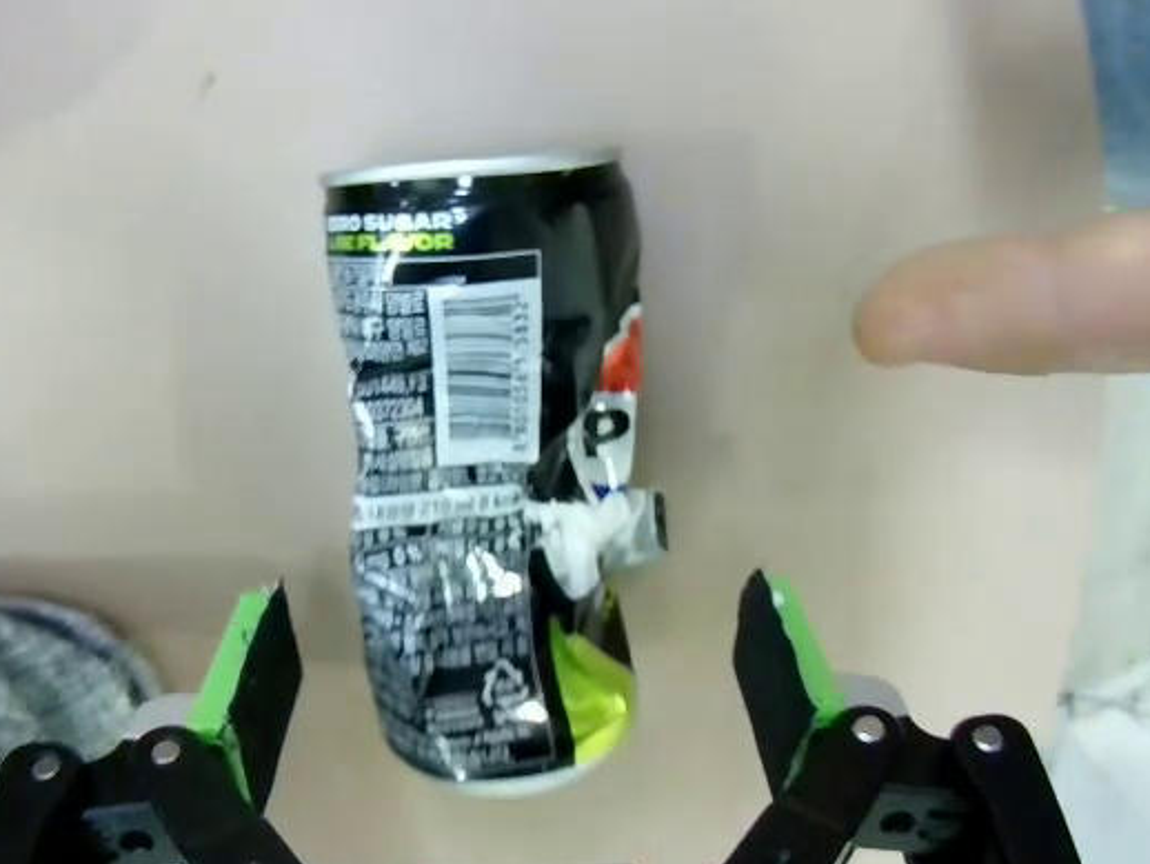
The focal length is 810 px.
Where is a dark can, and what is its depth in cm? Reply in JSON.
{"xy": [485, 285], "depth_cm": 11.4}
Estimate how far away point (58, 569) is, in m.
0.17
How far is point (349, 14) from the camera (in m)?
0.15
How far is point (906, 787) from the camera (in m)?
0.08
